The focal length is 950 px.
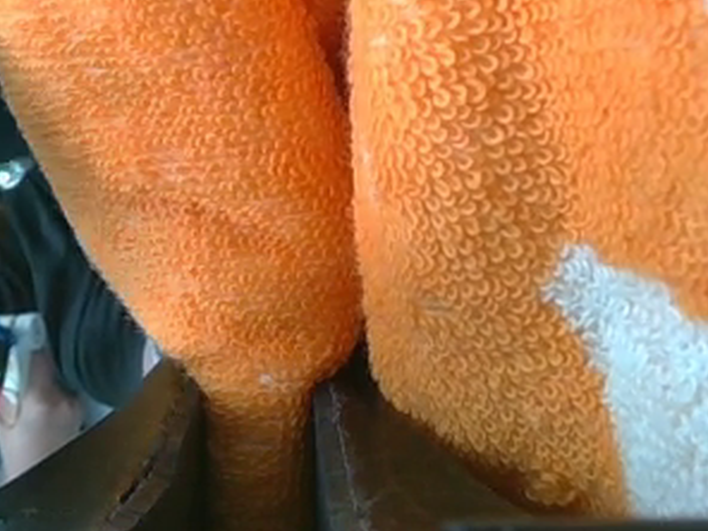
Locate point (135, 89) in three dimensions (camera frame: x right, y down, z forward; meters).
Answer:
(-0.025, -0.020, 0.104)

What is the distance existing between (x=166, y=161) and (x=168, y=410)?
29 mm

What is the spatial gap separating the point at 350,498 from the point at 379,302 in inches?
1.11

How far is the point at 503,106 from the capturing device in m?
0.090

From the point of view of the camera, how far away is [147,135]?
4.20 inches

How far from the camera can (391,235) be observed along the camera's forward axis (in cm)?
10.2

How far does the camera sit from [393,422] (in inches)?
4.08

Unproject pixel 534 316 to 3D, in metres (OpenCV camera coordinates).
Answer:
(0.018, 0.005, 0.096)

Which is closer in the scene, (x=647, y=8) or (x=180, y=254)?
(x=647, y=8)

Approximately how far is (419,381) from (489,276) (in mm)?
16

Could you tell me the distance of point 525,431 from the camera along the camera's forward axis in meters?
0.099

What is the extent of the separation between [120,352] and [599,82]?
977 millimetres

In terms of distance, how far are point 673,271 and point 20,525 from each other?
0.058m

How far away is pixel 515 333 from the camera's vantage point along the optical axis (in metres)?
0.097

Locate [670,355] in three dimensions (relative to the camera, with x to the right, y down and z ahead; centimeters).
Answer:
(2.8, 0.8, 8.6)

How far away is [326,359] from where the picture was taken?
11.7cm

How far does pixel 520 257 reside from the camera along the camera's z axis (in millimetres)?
94

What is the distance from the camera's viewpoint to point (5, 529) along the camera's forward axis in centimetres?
7.2

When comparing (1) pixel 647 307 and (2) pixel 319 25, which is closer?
(1) pixel 647 307

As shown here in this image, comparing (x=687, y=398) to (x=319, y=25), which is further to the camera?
(x=319, y=25)

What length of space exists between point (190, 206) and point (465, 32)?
0.039m
